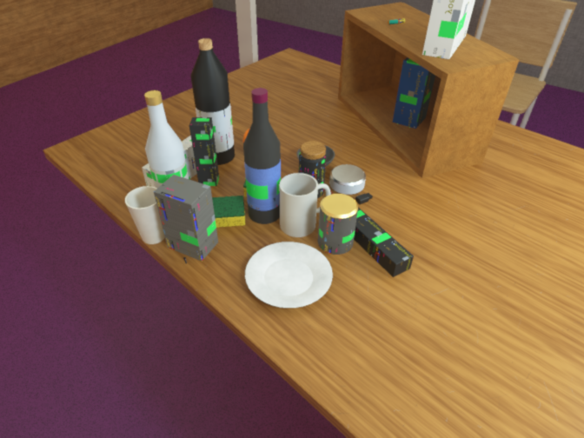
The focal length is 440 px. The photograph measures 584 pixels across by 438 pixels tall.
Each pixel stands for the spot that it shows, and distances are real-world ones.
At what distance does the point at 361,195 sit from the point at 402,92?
37.0 cm

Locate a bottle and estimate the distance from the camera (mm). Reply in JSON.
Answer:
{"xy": [262, 163], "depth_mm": 890}

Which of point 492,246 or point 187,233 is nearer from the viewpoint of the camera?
point 187,233

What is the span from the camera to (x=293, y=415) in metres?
1.56

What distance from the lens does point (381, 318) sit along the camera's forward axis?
32.04 inches

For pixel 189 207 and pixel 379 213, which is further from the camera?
pixel 379 213

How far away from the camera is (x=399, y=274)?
89.2cm

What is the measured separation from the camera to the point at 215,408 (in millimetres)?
1571

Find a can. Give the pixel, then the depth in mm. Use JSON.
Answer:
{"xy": [337, 223], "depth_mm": 867}

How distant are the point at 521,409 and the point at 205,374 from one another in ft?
4.00

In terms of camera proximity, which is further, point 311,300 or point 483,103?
point 483,103

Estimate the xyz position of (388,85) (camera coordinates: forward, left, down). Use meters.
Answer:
(1.477, -0.315, -0.436)

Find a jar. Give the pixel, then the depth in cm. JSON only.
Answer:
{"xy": [313, 162], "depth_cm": 98.7}

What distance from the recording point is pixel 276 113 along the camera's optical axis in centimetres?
138.0

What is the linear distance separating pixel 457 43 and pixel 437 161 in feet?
0.88

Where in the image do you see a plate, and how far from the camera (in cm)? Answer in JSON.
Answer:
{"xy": [288, 275], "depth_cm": 88.2}

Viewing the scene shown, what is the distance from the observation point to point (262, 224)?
99.8 centimetres

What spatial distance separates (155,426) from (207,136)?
1082 mm

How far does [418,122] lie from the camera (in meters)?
1.27

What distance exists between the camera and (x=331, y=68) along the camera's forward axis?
5.346ft

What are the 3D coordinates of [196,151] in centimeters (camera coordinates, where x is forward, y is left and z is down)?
(103.4, 22.5, -15.9)
